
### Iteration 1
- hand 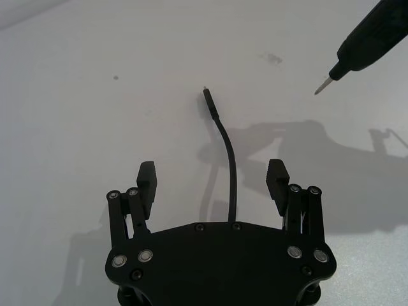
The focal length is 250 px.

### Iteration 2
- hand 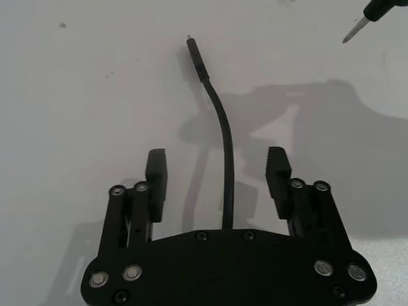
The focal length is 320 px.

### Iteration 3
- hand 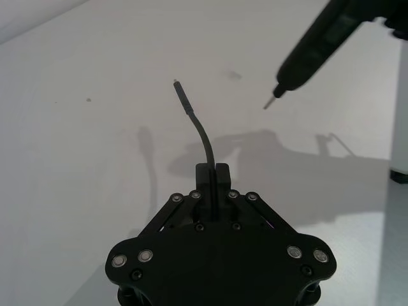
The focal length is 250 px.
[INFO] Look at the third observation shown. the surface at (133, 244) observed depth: 10 cm.
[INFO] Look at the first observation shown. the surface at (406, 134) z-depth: 27 cm.
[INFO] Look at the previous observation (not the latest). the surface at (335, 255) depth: 11 cm.
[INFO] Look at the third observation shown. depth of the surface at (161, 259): 10 cm.
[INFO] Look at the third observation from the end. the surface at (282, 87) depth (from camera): 30 cm.
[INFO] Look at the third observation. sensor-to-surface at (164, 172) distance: 25 cm.
